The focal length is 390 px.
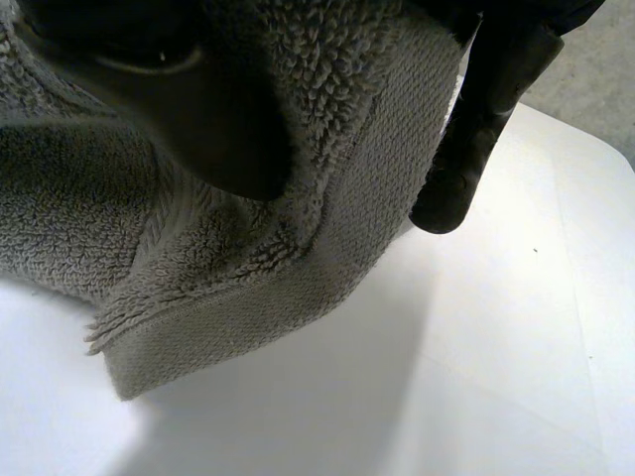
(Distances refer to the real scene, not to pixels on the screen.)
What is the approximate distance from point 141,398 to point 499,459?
14.2cm

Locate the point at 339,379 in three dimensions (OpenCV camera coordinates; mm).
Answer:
(11, 59, 160)

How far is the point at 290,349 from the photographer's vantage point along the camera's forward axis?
0.163 meters

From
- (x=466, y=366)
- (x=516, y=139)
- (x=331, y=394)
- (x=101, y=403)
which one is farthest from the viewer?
(x=516, y=139)

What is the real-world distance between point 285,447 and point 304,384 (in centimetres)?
2.5

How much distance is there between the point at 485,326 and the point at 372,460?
10.3 cm

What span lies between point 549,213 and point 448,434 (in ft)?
0.817

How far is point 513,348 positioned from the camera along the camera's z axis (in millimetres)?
205

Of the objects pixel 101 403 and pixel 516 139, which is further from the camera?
pixel 516 139

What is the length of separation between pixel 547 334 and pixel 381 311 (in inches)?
4.15

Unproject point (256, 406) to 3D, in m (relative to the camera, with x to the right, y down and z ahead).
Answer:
(-0.021, 0.063, 0.143)

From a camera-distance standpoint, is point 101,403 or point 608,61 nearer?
point 101,403

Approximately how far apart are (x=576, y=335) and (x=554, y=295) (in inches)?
1.18

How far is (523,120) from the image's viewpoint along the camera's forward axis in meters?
0.519

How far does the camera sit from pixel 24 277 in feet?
0.478

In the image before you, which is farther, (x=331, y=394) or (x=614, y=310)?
(x=614, y=310)

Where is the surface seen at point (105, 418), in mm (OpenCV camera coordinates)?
(-67, 60, 125)

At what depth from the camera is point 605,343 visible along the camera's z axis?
233 mm

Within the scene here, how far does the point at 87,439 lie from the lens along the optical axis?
0.120 meters

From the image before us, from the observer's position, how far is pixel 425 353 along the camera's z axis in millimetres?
184

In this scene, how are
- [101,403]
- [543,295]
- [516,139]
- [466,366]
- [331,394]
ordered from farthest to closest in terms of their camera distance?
[516,139], [543,295], [466,366], [331,394], [101,403]

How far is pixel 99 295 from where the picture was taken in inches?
5.74

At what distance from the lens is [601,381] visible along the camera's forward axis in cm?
20.9
